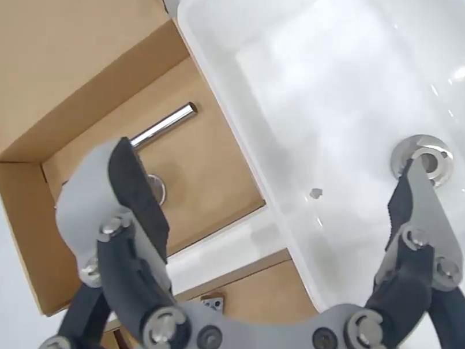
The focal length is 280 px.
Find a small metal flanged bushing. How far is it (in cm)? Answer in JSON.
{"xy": [423, 147], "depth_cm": 26.0}
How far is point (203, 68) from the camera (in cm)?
22.8
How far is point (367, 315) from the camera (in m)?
0.06
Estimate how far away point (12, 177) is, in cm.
37.3
